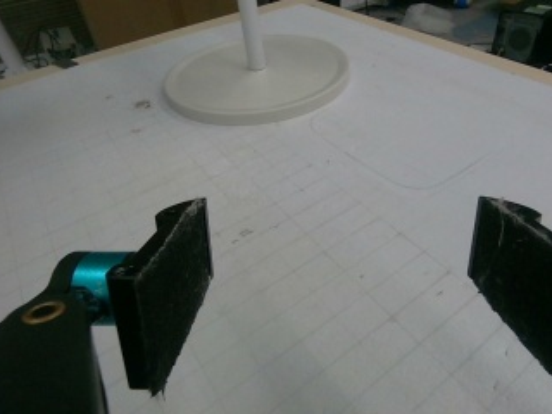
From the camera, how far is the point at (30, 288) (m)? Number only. 0.242
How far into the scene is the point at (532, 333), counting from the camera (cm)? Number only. 7.5
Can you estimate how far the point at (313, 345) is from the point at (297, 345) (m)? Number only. 0.008
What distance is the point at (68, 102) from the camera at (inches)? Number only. 17.3
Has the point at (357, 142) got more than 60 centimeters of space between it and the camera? No.
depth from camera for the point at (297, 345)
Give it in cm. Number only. 19.0
